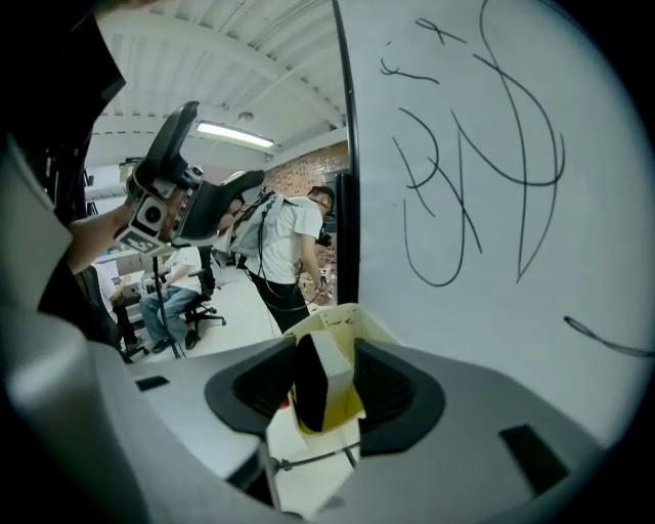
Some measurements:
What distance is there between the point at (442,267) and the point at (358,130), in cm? approx. 17.2 cm
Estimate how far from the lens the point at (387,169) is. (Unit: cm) approx. 12.2 cm
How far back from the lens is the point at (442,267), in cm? approx. 8.8 cm
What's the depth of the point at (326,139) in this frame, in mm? approx. 2329 mm
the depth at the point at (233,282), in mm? approx. 2970 mm
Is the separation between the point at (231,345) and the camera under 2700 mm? yes
